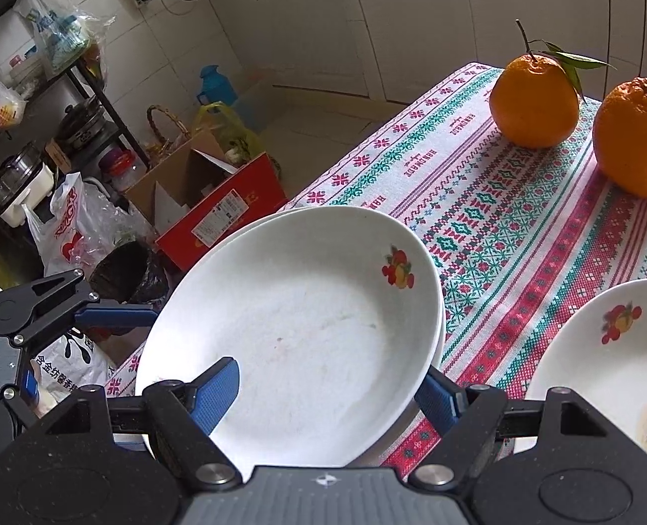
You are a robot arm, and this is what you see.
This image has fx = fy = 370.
<question>The surface at (357, 322) is less than 260 mm from camera, true? True or false?</question>
<answer>True.</answer>
<question>What distance separates the surface at (46, 234) from the camera? A rough figure will do.</question>
<answer>~941 mm.</answer>
<question>What's the 3D distance the surface at (142, 219) to the surface at (357, 322)? A rough figure will do.</question>
<answer>~980 mm.</answer>
<question>Give me the depth of the surface at (566, 65). A rough figure will do.</question>
<answer>~211 mm.</answer>
<question>How far back from the lens is the surface at (345, 314)? A rough figure will do.</question>
<answer>~198 mm.</answer>
<question>Length of the straight line joining the surface at (460, 396) and the surface at (345, 314)? A rough figure will do.</question>
<answer>~103 mm.</answer>
<question>Estimate the distance between the camera and the surface at (562, 236). A rough figure will do.</question>
<answer>~218 mm.</answer>
